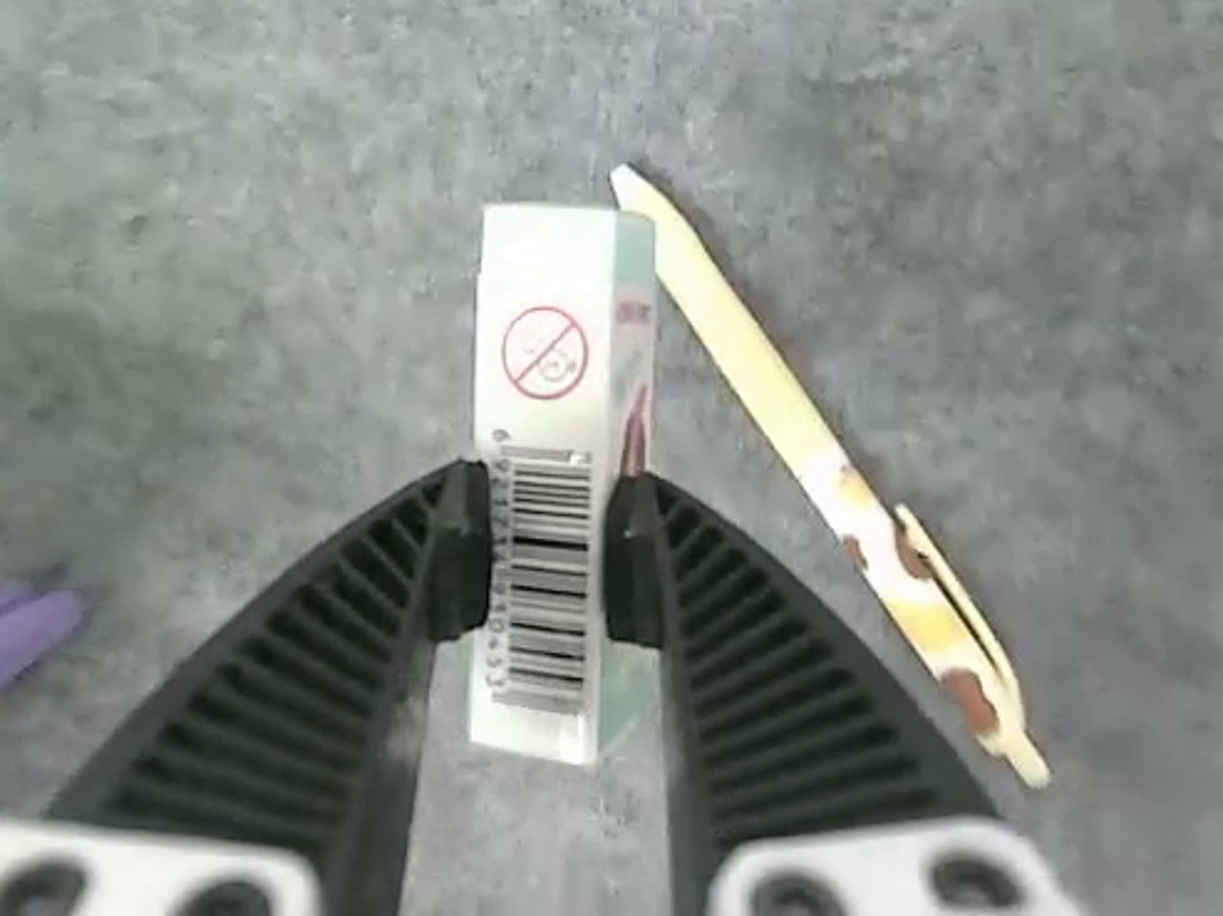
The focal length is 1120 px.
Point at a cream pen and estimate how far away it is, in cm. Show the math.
Pixel: (822, 472)
Edges: (623, 165), (1051, 778)
Span in the image = sqrt((1051 - 623)^2 + (778 - 165)^2) = 748 px
Real span: about 14.5 cm
Depth = focal length * real span / span in the image = 1120 * 14.5 / 748 = 21.7 cm
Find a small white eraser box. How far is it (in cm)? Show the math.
Pixel: (551, 445)
Edges: (548, 757), (570, 206)
Span in the image = sqrt((570 - 548)^2 + (757 - 206)^2) = 551 px
Real span: about 6.5 cm
Depth = focal length * real span / span in the image = 1120 * 6.5 / 551 = 13.2 cm
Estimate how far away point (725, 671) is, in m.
0.100
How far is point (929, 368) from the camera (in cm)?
22.6
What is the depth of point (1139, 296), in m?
0.227
